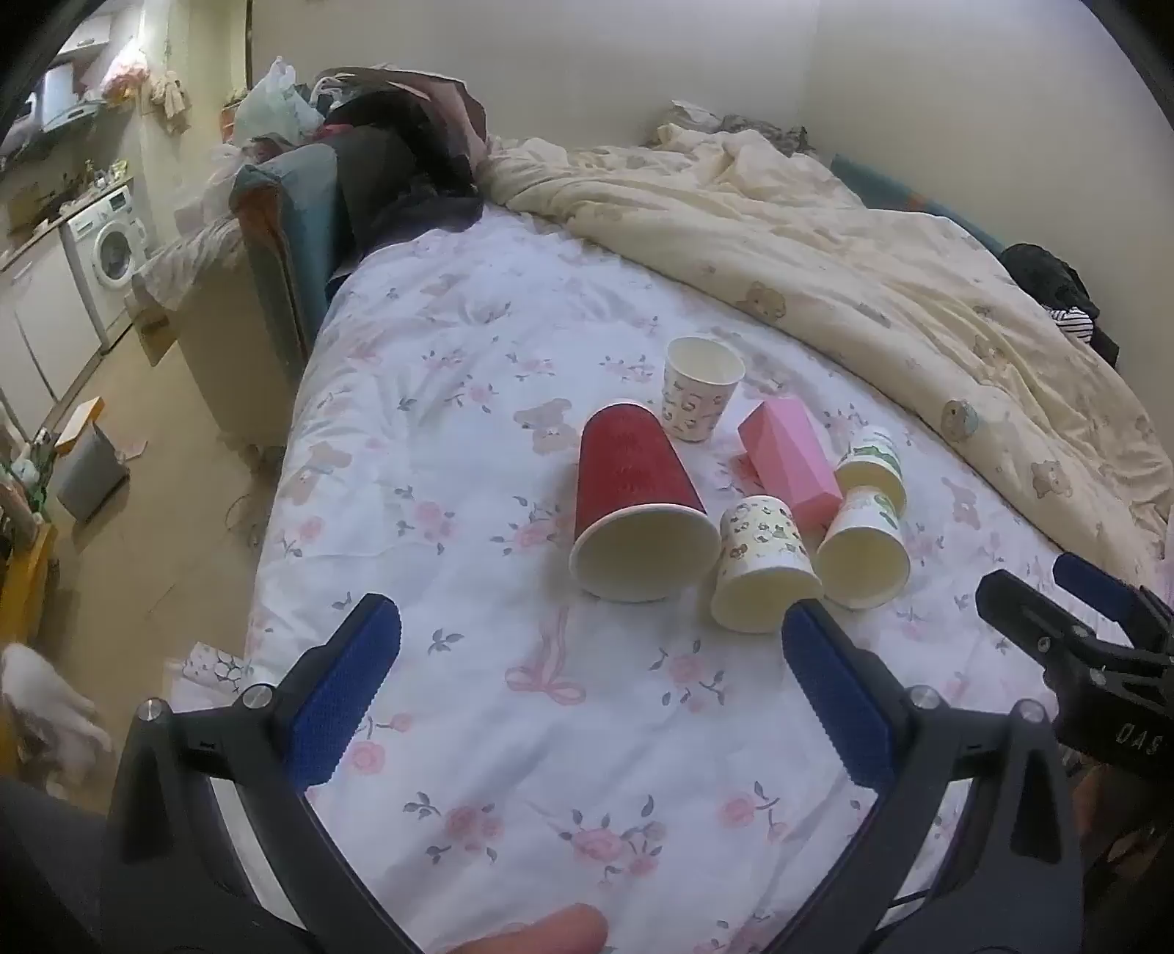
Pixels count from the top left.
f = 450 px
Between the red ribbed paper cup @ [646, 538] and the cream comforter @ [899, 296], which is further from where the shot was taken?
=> The cream comforter
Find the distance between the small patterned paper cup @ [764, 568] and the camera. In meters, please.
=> About 0.23 m
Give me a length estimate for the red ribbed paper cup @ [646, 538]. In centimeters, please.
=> About 12 cm
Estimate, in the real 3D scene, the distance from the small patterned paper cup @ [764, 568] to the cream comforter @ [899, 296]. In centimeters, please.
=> About 61 cm
